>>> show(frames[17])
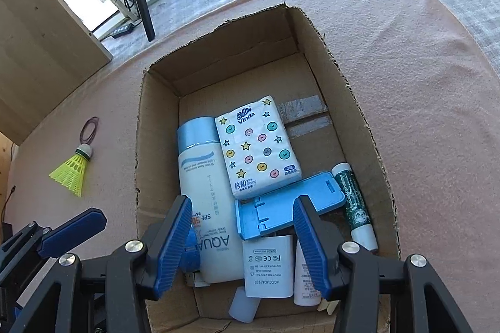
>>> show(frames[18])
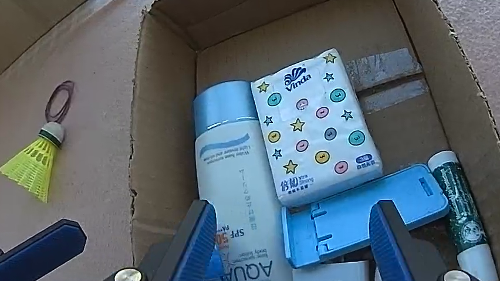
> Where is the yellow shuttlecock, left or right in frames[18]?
left
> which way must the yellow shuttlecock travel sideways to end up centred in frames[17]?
right
